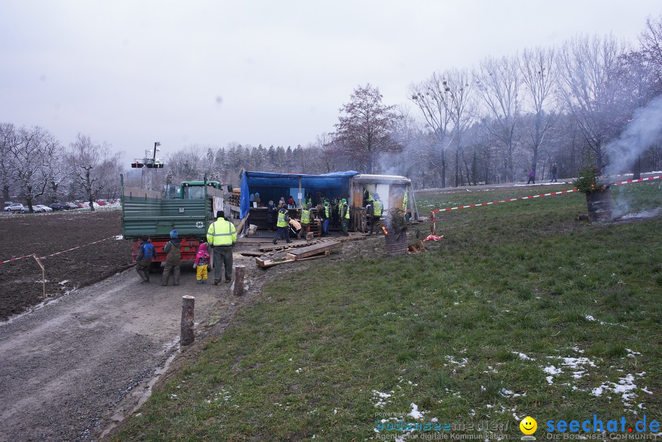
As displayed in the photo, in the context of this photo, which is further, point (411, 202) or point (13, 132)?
point (13, 132)

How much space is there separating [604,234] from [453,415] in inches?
286

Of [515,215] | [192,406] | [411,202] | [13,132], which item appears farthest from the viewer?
[13,132]

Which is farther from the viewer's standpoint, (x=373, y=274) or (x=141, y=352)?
(x=373, y=274)

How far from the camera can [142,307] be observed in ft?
28.9

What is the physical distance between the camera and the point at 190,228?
11.5m

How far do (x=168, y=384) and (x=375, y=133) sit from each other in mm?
22642

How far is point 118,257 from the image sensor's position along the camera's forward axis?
14.9 m

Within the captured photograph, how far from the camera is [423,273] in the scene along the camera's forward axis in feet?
27.3

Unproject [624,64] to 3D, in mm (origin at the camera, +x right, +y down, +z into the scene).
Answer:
(9351, -4993, 12781)

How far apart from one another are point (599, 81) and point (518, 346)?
55.4 ft

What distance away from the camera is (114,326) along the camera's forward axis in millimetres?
7574

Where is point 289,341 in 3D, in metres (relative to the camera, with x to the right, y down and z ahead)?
(-0.61, 1.78, 5.95)

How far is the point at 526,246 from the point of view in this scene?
29.0 feet

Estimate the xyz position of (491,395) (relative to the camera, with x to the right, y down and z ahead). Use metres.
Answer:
(1.47, 1.60, 3.67)

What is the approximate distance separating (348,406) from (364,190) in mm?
15568

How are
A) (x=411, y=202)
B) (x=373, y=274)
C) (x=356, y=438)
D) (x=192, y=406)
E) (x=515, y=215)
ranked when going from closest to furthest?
(x=356, y=438), (x=192, y=406), (x=373, y=274), (x=515, y=215), (x=411, y=202)

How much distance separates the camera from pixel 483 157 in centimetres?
5122

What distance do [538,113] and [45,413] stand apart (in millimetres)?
37938

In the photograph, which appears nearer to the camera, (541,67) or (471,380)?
(471,380)

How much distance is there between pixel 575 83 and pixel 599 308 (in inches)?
733

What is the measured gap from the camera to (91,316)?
8.20 m

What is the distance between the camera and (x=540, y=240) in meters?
9.06
